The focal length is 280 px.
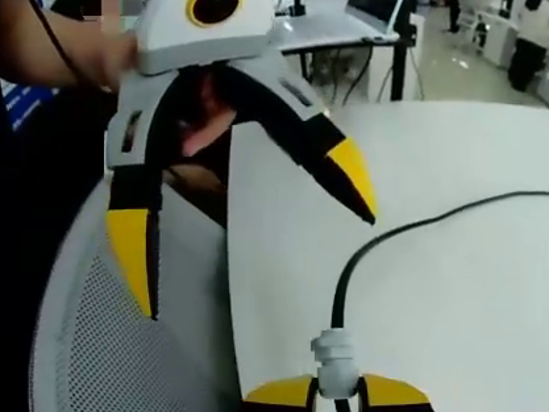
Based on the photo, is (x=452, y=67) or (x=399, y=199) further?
(x=452, y=67)

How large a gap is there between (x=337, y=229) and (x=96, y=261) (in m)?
0.266

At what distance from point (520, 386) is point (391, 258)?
0.698 ft

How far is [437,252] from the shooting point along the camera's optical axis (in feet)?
0.922

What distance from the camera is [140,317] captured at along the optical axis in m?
0.219

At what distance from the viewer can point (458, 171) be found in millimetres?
362

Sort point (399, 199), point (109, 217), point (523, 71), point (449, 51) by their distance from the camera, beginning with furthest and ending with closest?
point (449, 51), point (523, 71), point (399, 199), point (109, 217)

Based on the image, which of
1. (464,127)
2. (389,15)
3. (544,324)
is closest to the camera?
(544,324)

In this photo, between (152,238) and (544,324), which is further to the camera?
(544,324)

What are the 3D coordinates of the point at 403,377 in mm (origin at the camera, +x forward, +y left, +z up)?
(200, -114, -157)

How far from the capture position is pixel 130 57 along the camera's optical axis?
0.148 m

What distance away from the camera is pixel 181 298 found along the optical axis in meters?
0.267

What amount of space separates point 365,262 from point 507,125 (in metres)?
0.500

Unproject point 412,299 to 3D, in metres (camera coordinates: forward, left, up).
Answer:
(0.250, -0.141, -0.096)

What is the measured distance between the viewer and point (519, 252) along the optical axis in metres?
0.251

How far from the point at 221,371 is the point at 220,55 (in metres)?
0.275

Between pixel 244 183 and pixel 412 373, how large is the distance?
332mm

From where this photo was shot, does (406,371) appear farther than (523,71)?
No

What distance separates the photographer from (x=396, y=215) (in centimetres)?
32.7

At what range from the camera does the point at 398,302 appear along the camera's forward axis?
25.2cm

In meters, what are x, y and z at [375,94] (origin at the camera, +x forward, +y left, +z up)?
(1.891, -0.722, 0.869)

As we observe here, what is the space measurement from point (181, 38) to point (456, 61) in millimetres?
3860

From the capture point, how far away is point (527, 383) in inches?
5.85
